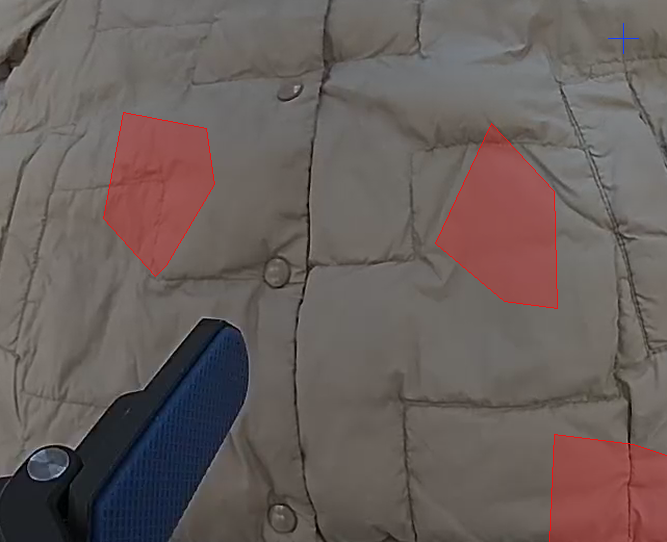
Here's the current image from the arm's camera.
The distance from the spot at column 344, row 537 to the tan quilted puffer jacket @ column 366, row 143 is 0.20 m.
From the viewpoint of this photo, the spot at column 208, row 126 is 0.36 m away.
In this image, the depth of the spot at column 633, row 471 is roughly 0.26 m.
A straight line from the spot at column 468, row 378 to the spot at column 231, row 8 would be 0.27 m long.
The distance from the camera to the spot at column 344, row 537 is 0.29 m.
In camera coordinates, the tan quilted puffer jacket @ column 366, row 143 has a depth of 0.33 m.
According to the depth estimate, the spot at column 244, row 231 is 0.34 m from the camera.
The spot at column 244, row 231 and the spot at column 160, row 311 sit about 0.07 m from each other.
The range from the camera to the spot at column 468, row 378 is 0.28 m.
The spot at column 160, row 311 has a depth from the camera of 0.34 m.
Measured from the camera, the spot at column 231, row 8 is 0.38 m away.
